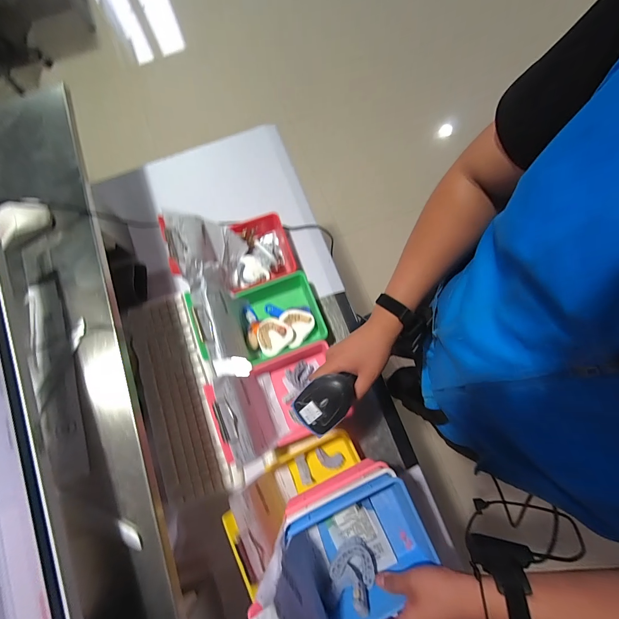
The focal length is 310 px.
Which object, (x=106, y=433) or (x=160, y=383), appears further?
(x=160, y=383)

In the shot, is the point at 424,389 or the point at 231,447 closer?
the point at 231,447

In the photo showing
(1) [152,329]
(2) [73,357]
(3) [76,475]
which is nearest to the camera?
(3) [76,475]

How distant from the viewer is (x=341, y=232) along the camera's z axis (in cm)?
159.6

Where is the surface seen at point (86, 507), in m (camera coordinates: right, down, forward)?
(-0.288, 0.256, 0.386)

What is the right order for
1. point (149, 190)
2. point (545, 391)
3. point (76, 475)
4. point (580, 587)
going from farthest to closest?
1. point (149, 190)
2. point (76, 475)
3. point (580, 587)
4. point (545, 391)

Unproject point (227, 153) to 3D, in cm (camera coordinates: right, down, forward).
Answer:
(-22.1, -42.1, 83.4)

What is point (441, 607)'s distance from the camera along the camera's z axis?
0.369 m

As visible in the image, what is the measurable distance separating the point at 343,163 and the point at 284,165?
100.8 centimetres

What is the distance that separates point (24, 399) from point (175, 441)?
0.312m

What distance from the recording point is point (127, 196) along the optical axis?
85.0 cm

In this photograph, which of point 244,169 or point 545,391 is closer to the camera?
point 545,391

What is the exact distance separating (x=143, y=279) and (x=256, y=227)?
299mm

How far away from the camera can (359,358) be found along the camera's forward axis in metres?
0.449

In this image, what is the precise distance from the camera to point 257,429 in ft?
1.724

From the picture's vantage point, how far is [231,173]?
882mm

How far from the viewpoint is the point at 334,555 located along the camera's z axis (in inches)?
17.35

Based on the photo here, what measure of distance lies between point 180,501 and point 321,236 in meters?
0.634

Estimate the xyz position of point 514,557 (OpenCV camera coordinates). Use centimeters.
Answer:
(25.7, 31.0, 39.1)

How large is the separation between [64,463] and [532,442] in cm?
55.1

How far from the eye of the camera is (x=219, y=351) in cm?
50.7

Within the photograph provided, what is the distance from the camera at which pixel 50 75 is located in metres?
1.831

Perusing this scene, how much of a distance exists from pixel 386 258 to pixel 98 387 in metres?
1.479
